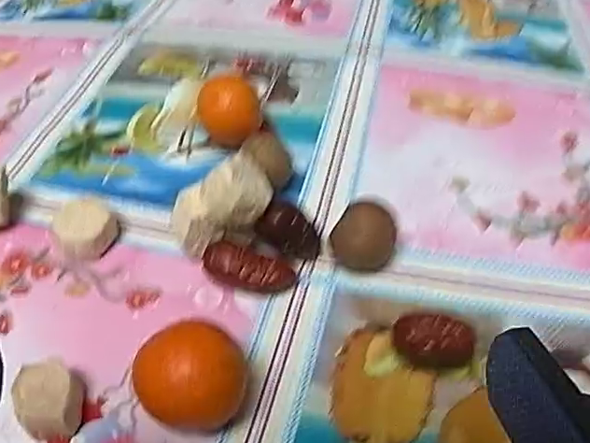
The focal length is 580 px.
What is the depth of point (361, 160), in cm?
24.8
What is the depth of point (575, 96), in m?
0.28
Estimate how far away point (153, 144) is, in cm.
26.7
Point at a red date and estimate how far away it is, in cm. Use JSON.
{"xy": [433, 341], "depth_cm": 16.5}
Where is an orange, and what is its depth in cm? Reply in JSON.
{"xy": [189, 375], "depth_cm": 14.6}
